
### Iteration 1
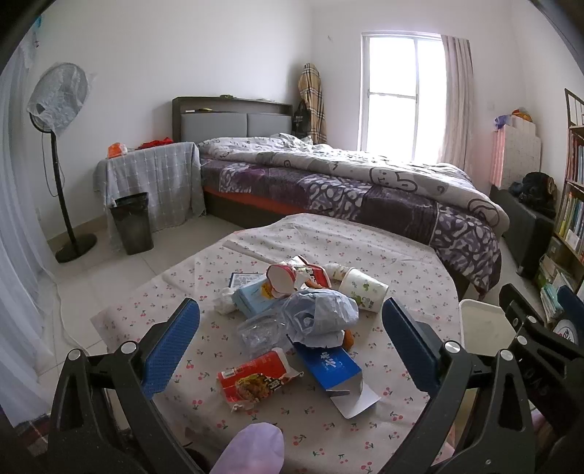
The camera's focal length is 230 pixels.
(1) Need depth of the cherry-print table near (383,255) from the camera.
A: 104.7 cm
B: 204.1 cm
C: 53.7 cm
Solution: C
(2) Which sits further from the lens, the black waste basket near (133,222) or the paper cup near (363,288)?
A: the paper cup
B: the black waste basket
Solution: B

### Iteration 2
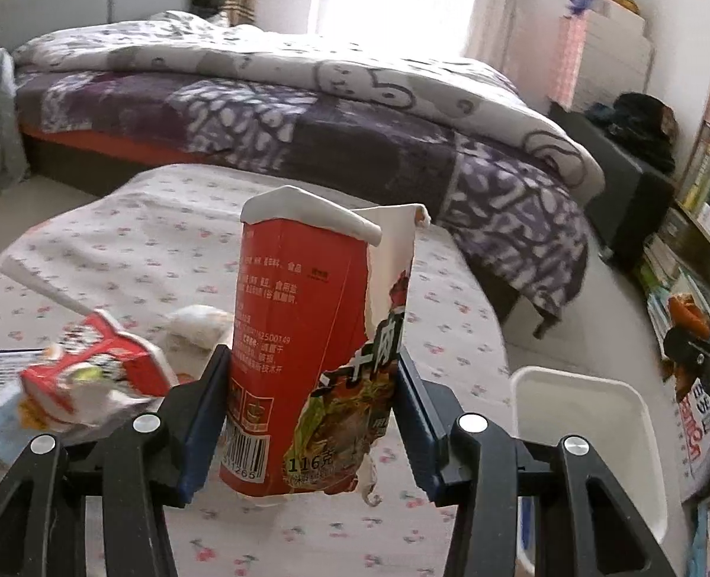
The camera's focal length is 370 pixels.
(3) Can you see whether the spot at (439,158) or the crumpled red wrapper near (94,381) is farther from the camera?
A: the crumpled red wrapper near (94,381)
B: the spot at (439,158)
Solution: B
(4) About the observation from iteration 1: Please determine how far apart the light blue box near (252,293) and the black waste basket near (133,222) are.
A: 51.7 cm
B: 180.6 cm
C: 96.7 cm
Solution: C
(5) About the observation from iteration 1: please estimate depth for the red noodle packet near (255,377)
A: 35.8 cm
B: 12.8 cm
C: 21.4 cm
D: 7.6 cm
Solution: C
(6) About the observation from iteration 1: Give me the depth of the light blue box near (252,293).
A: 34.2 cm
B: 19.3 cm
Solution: A
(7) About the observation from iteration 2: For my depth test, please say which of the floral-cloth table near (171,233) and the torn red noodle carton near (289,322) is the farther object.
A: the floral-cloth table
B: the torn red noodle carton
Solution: A
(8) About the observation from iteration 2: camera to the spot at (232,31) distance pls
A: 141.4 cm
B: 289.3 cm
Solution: A
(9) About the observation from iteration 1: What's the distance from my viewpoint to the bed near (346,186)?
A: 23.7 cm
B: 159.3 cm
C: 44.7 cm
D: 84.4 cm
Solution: D
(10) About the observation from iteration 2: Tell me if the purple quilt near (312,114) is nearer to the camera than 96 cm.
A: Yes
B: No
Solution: A
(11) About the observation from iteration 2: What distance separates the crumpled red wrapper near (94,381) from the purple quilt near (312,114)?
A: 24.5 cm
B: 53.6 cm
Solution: B
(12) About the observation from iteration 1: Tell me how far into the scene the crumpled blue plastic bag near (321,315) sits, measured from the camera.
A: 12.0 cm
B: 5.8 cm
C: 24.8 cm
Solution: C
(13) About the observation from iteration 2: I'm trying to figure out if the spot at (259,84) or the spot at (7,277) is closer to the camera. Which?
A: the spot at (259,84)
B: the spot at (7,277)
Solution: B
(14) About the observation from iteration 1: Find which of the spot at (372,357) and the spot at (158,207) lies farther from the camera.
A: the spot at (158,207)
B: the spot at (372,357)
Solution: A
